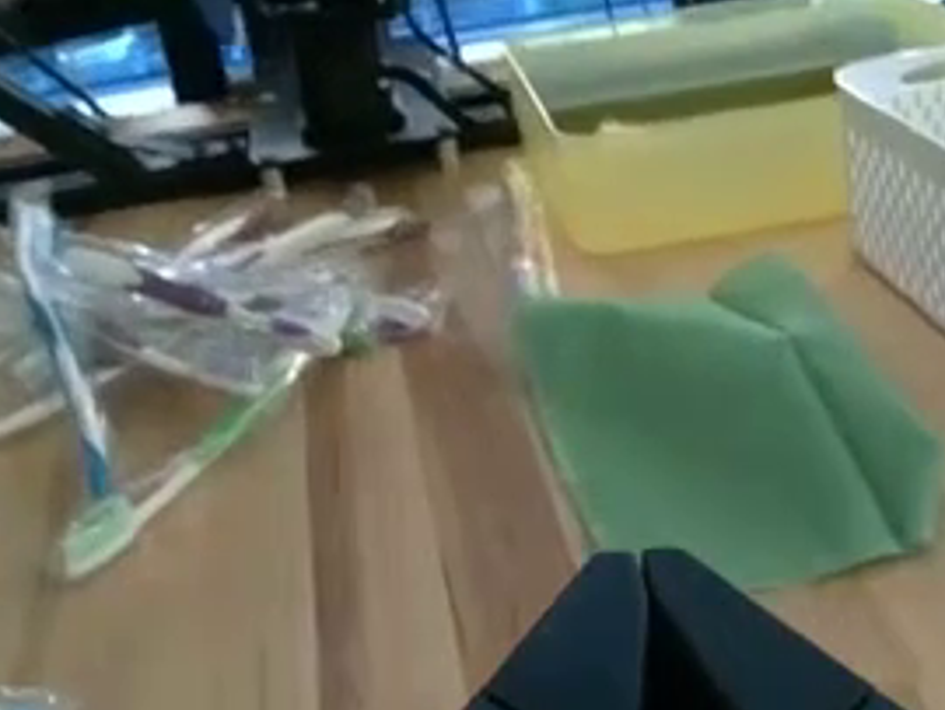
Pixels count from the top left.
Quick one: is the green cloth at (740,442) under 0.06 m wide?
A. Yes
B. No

B

